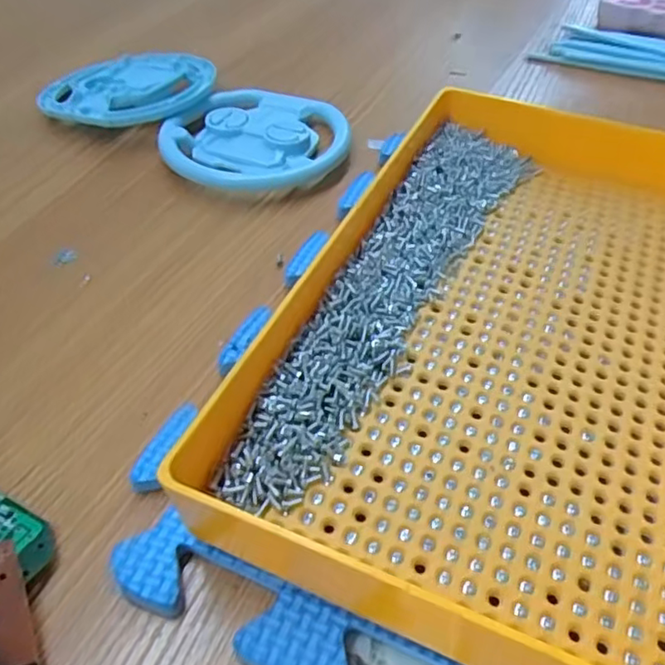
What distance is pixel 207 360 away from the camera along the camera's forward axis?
0.820 ft

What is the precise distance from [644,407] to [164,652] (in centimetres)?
17.0

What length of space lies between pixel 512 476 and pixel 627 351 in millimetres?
74

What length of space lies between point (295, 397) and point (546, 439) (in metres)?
0.083

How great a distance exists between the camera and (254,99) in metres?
0.374

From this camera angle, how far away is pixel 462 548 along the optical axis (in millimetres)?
175

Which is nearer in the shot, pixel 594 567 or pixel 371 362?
pixel 594 567

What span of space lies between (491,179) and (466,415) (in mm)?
136

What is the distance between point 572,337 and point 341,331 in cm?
8.7

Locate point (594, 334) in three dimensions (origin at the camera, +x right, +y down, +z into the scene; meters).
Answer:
(0.098, 0.001, 0.232)

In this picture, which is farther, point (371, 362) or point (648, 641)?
point (371, 362)

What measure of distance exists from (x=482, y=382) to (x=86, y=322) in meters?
0.166

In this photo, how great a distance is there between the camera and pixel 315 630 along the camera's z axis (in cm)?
17.0

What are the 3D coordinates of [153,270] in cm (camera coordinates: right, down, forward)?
(-8.3, -2.9, 28.7)

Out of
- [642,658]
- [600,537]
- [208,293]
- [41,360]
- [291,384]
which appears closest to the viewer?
[642,658]

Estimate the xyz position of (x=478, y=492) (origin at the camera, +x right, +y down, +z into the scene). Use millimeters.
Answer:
(44, 48, 187)

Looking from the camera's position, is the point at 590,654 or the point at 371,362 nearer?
the point at 590,654

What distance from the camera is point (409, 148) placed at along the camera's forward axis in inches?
11.41

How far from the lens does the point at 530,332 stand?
231 mm

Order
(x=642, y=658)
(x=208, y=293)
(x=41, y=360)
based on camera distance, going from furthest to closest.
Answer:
1. (x=208, y=293)
2. (x=41, y=360)
3. (x=642, y=658)

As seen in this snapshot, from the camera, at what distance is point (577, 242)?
0.888 feet

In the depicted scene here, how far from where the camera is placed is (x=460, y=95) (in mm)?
305

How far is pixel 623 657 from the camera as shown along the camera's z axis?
0.156 metres
